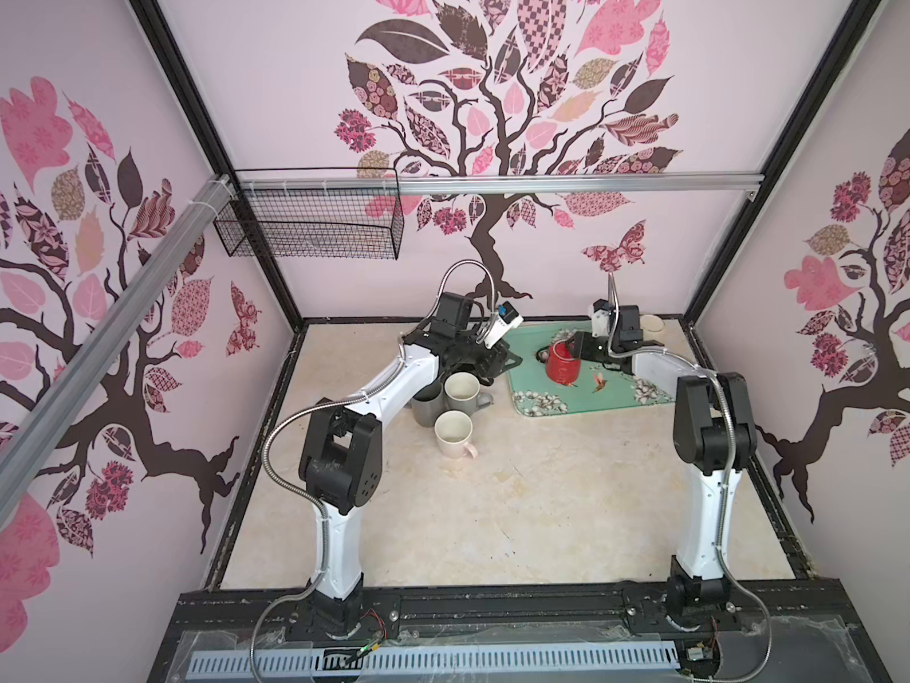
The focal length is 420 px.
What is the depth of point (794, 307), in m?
0.874
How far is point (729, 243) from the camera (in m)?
1.058
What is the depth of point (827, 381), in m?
0.809
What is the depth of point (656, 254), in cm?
114.7
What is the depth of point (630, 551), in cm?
83.0
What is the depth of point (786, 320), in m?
0.852
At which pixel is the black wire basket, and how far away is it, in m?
(366, 222), 0.813 m
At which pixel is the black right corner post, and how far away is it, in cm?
(824, 81), 77.9 cm
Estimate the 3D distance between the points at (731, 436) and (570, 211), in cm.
69.2
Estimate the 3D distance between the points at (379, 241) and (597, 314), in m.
0.517
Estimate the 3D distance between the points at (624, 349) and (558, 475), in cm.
32.1
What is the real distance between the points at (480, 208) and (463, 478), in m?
0.643
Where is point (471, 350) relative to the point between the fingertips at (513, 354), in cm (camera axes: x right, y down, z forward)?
-8.9, -0.7, -11.1
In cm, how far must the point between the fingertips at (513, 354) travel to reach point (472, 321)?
16.9
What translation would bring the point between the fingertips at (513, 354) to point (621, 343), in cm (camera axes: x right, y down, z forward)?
21.4, -2.2, -5.9
